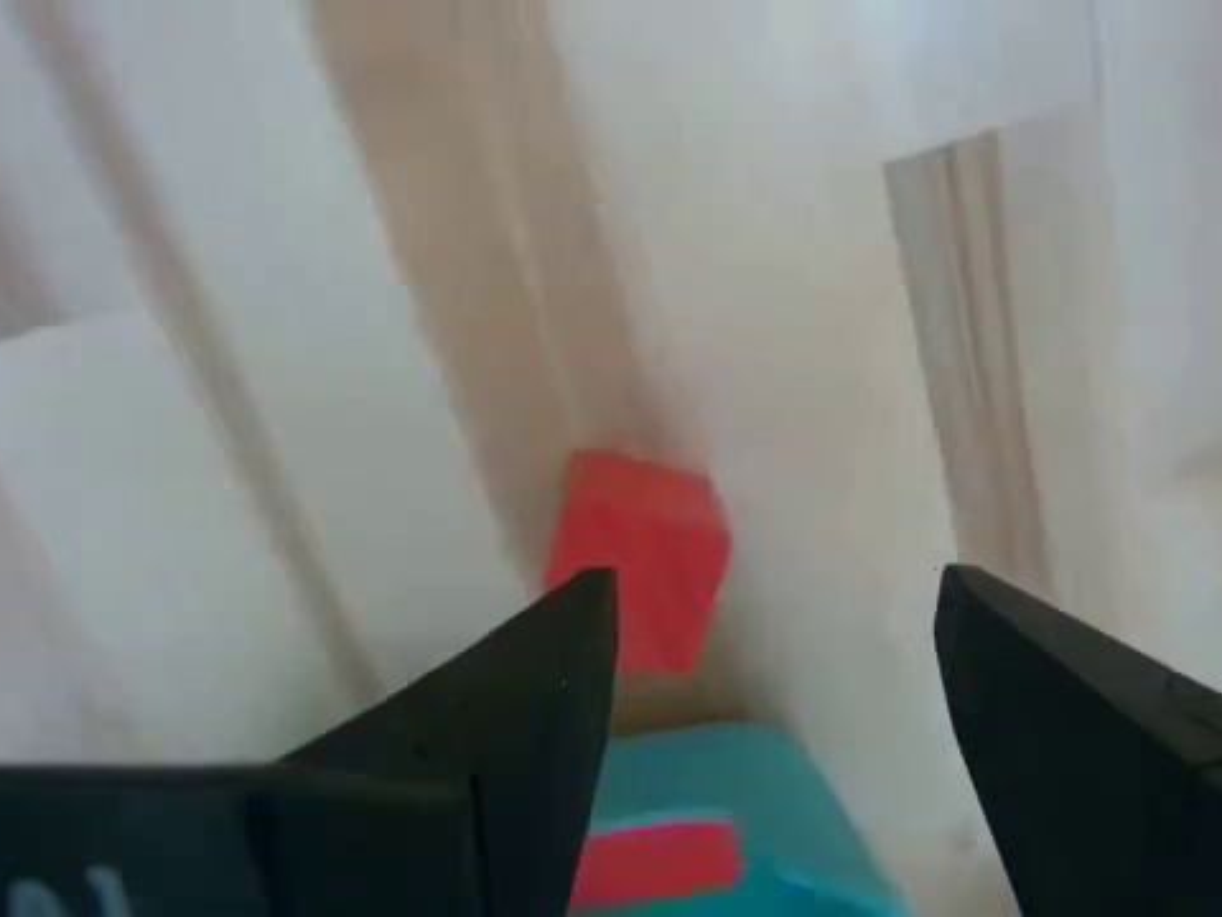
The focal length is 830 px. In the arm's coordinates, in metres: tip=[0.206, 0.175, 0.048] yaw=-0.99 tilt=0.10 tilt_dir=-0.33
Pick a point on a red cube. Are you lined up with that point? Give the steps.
Red cube: at (637, 561)
Going straight down, the gripper lands at: (733, 460)
Gap right in the picture ~ -0.020 m
Gap up in the picture ~ -0.013 m
Picture right, in the arm's axes = (cos(yaw), sin(yaw)) = (cos(-0.99), sin(-0.99)) = (0.549, -0.836)
Picture up, in the arm's axes = (-sin(yaw), cos(yaw)) = (0.836, 0.549)
Move = gap right * picture right + gap up * picture up = -0.020 * (0.549, -0.836) + (-0.013) * (0.836, 0.549) = (-0.022, 0.010) m
Goal = tip + move = (0.206, 0.175) + (-0.022, 0.010) = (0.184, 0.185) m
Distance to move = sqrt((-0.022)**2 + 0.010**2) = 0.024 m
Lined up (within 0.02 m)? 0.024 >= 0.02, so no
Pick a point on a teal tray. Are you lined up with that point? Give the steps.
Teal tray: at (767, 790)
Going straight down, the gripper lands at: (733, 460)
Gap right in the picture ~ 0.004 m
Gap up in the picture ~ -0.061 m
Picture right, in the arm's axes = (cos(yaw), sin(yaw)) = (cos(-0.99), sin(-0.99)) = (0.549, -0.836)
Picture up, in the arm's axes = (-sin(yaw), cos(yaw)) = (0.836, 0.549)
Move = gap right * picture right + gap up * picture up = 0.004 * (0.549, -0.836) + (-0.061) * (0.836, 0.549) = (-0.049, -0.037) m
Goal = tip + move = (0.206, 0.175) + (-0.049, -0.037) = (0.157, 0.138) m
Distance to move = sqrt((-0.049)**2 + (-0.037)**2) = 0.061 m
Lined up (within 0.02 m)? 0.061 >= 0.02, so no
